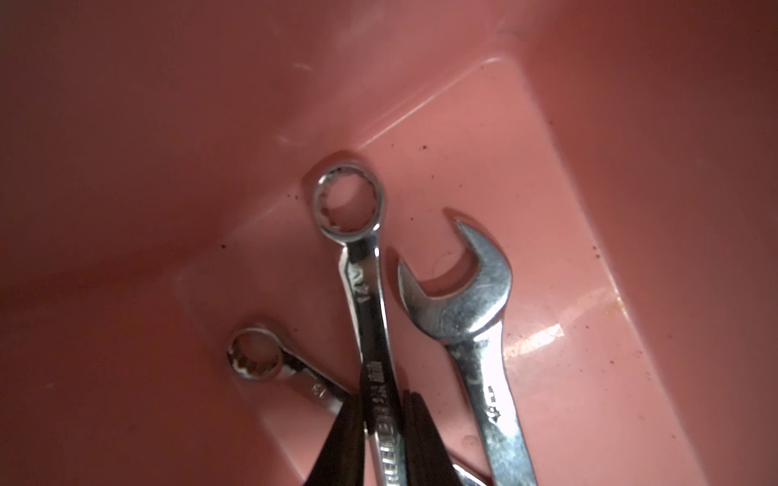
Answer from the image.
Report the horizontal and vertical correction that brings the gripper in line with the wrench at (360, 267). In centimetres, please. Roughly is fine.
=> left 1 centimeter and up 5 centimeters
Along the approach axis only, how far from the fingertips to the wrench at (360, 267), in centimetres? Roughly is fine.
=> about 1 centimeter
